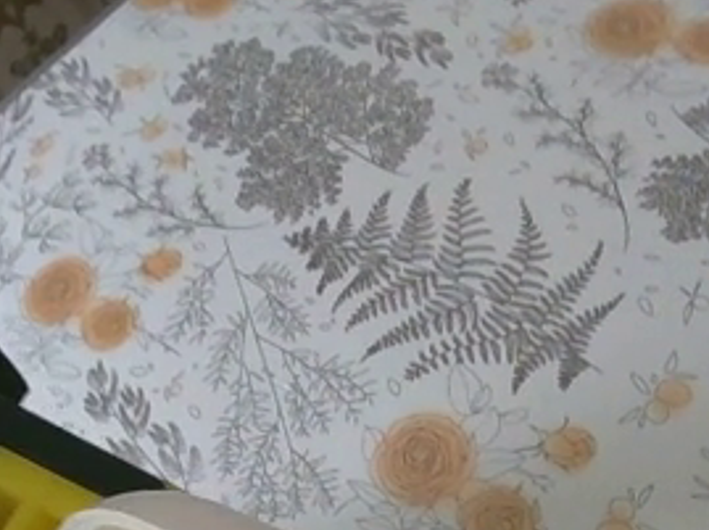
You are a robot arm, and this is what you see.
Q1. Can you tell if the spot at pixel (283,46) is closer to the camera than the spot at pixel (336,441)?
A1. no

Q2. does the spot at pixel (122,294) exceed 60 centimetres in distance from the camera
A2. no

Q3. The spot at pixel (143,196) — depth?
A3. 53.8 centimetres

